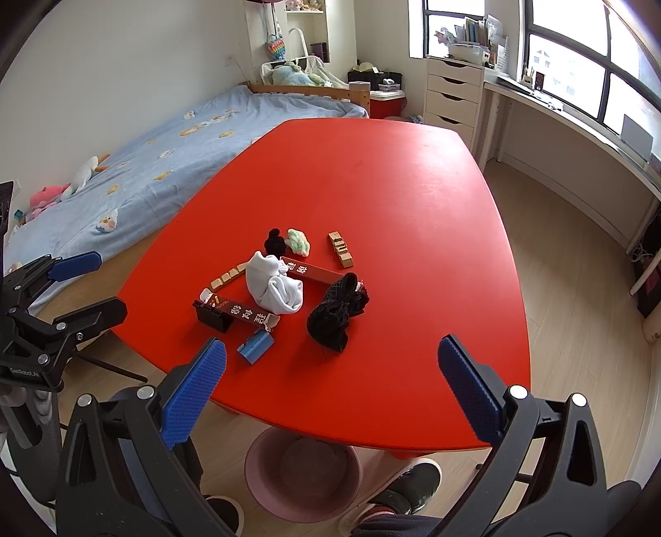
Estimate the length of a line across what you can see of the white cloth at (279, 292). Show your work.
Actual size: about 6.5 cm
Edge pixels: (249, 261), (297, 311)
Size in the image = sqrt((297 - 249)^2 + (311 - 261)^2) = 69 px
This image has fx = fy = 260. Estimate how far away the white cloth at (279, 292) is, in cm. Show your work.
Depth = focal length * actual size / size in the image = 260 * 6.5 / 69 = 24.5 cm
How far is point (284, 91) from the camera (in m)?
1.148
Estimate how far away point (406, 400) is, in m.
0.181
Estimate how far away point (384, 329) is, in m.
0.228
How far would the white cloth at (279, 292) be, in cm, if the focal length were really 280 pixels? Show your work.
Depth = focal length * actual size / size in the image = 280 * 6.5 / 69 = 26.4 cm
